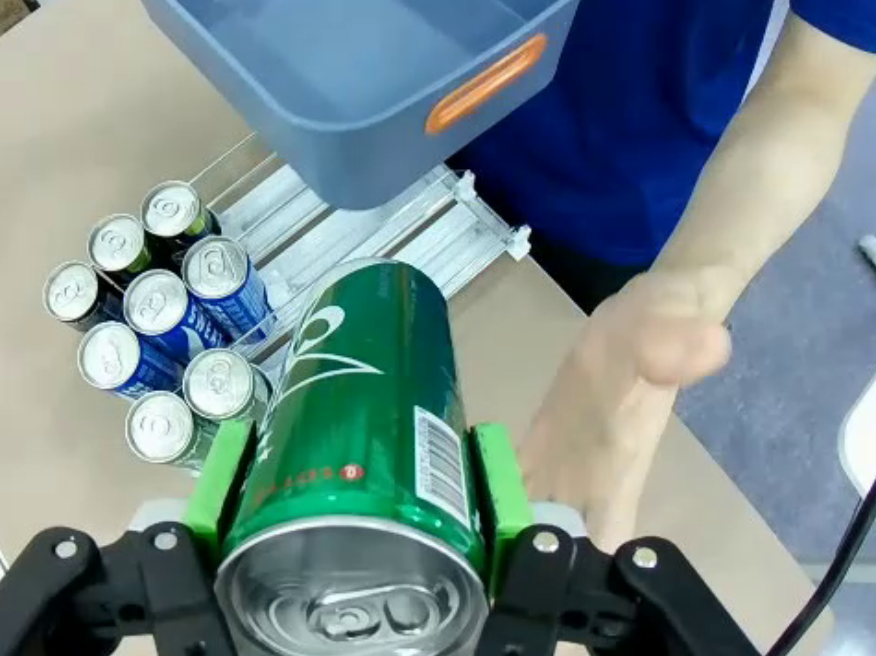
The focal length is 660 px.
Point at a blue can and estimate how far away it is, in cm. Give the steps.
Pixel: (222, 277)
Endpoints: (207, 311), (254, 269)
Apparent size = √((254 - 207)² + (311 - 269)²) = 63 px
Physical size ≈ 4.8 cm
Distance = focal length · physical size / apparent size = 660 · 4.8 / 63 = 50.3 cm
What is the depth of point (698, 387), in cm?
144.2
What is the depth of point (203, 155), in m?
0.697
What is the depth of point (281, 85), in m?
0.408
